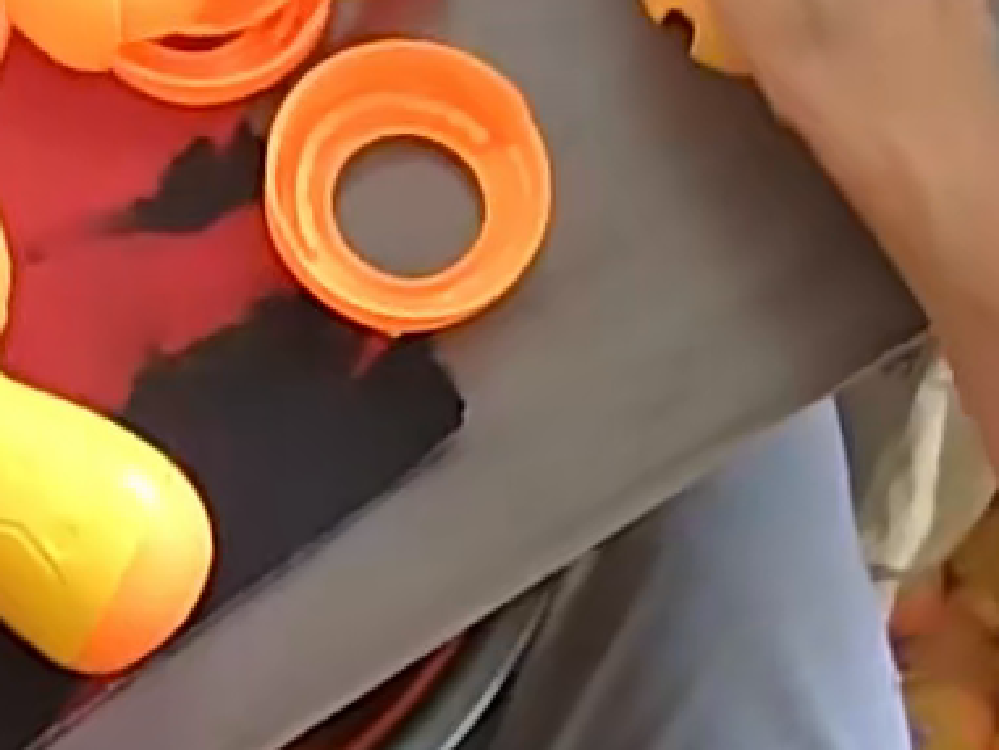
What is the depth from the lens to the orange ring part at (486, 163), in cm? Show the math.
Edge pixels: (408, 40), (408, 336)
Actual size across the view ≈ 6.1 cm
Apparent size = 336 - 40 = 296 px
Focal length ≈ 1780 px
Depth = focal length * actual size / apparent size = 1780 * 6.1 / 296 = 36.7 cm
